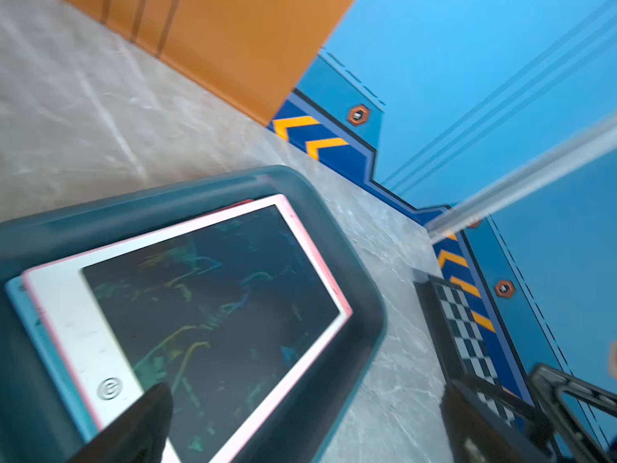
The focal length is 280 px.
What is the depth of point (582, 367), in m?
0.55
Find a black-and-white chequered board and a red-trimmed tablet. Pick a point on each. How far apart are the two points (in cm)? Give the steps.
Black-and-white chequered board: pixel (471, 346), depth ~ 57.7 cm
Red-trimmed tablet: pixel (209, 306), depth ~ 26.9 cm
Gap across the image ~ 45.6 cm
Depth gap = 57.7 - 26.9 = 30.8 cm
Total distance = sqrt(gap across the image**2 + depth gap**2) = sqrt(45.6**2 + 30.8**2) = 55.0 cm
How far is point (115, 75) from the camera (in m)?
0.35
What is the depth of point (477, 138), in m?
0.62
